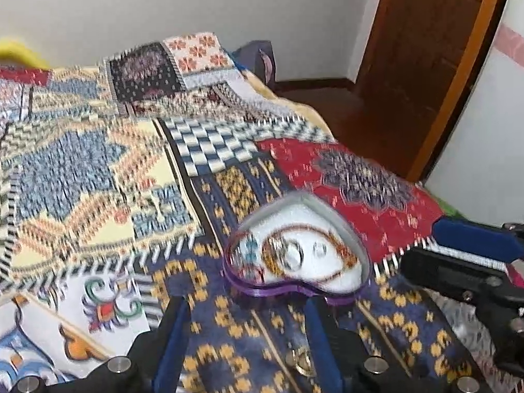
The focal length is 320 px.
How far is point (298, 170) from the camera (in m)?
0.316
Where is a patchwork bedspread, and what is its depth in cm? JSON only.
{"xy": [62, 200], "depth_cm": 25.6}
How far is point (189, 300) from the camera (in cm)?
21.5
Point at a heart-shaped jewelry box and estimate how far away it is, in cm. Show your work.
Pixel: (295, 244)
Endpoints: (229, 239), (367, 253)
Size in pixels = sqrt((367 - 229)^2 + (253 - 239)^2) = 139 px
True size ≈ 9.8 cm
Distance = focal length * true size / size in pixels = 320 * 9.8 / 139 = 22.6 cm
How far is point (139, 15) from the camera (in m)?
1.079
